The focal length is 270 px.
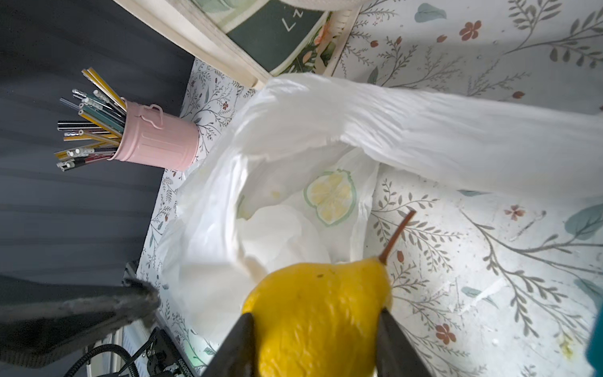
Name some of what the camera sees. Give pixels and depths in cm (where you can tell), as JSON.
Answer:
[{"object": "yellow pear", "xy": [318, 340], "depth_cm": 8.1}, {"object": "white plastic lemon-print bag", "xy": [300, 191]}]

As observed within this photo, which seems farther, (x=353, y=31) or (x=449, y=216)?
(x=353, y=31)

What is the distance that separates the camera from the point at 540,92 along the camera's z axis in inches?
7.18

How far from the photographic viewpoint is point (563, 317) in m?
0.165

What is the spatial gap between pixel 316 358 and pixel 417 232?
17.9cm

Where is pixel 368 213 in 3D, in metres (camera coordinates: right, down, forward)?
(0.064, 0.022, 0.253)

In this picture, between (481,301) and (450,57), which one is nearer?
(481,301)

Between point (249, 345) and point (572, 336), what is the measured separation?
20.6 centimetres

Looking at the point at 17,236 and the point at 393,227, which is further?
the point at 17,236

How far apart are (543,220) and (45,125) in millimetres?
676

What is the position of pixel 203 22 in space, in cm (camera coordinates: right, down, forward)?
(-7.4, -11.9, 20.4)

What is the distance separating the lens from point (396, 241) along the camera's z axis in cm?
24.0

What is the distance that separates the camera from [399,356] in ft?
0.235

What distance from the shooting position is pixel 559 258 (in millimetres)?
169

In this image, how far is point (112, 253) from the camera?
0.606 metres

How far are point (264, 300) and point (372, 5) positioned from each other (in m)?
0.312

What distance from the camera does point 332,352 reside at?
80 mm

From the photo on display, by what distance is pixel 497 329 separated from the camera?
18.7 centimetres
